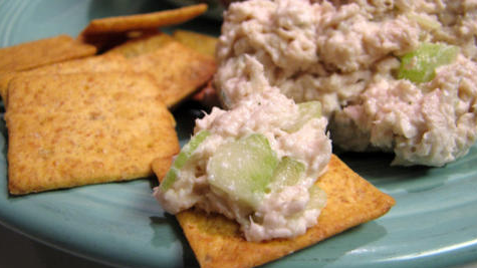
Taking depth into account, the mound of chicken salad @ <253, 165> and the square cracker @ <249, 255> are 20 mm apart.
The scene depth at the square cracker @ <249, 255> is 158 mm.
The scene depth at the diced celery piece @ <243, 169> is 165 mm.
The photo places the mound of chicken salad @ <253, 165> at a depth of 166 mm.
